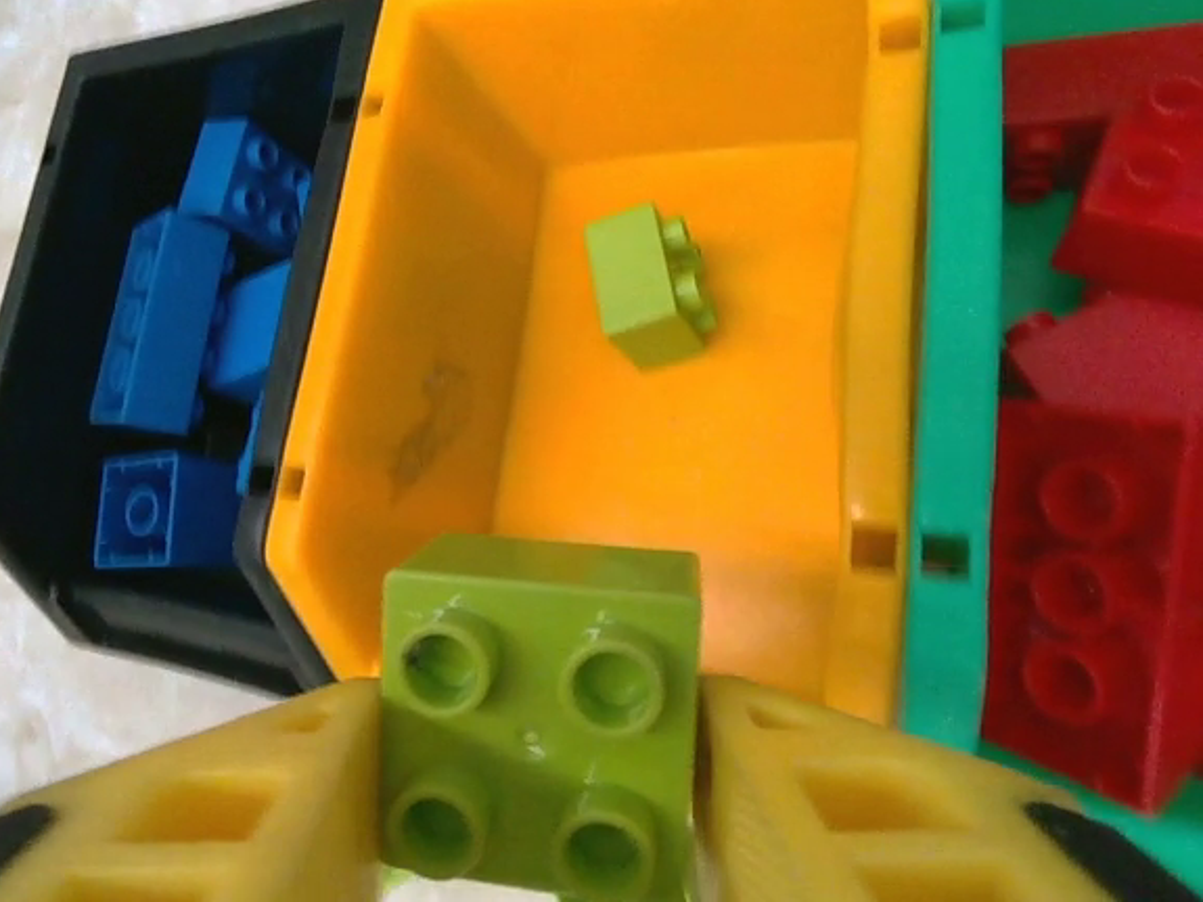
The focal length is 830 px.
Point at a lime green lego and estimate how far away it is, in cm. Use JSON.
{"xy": [540, 660], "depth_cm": 8.1}
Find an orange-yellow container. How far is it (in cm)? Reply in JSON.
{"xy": [716, 70], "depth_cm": 19.9}
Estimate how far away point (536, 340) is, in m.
0.244
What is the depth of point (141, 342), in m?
0.240
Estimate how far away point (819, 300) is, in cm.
21.1
